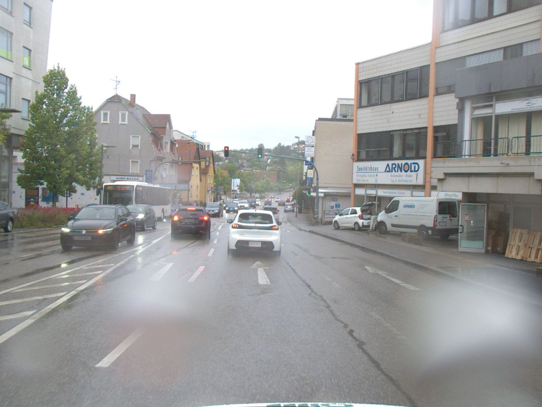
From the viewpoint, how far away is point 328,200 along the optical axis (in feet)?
176

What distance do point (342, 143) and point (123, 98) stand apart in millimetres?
28711

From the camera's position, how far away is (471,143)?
24.6 m

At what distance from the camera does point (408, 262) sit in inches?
680

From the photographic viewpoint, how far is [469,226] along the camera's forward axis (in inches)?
969

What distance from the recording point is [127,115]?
66933 mm

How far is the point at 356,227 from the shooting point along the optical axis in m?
36.0

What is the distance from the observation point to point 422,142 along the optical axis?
38.6 metres

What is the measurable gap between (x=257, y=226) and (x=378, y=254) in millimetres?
5925

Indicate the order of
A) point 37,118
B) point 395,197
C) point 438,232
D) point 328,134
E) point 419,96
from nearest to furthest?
point 438,232 → point 395,197 → point 419,96 → point 37,118 → point 328,134

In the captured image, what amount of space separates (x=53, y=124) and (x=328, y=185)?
29.2 m

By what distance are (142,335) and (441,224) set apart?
84.6 ft

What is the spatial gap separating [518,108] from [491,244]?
585cm

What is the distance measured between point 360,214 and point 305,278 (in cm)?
2403

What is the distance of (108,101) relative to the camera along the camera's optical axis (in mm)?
66758

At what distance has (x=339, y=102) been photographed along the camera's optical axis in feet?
217

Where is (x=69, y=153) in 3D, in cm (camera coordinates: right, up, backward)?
(-1703, 404, -4659)

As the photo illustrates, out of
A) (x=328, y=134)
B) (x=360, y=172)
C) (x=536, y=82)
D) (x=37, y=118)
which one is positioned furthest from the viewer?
(x=328, y=134)

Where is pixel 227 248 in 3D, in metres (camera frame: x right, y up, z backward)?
(-1.30, -1.26, -16.32)

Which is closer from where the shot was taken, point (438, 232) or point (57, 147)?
point (438, 232)

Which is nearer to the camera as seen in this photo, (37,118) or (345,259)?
(345,259)

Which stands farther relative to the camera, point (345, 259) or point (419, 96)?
point (419, 96)

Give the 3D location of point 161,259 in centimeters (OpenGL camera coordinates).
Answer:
(-313, -154, -1576)
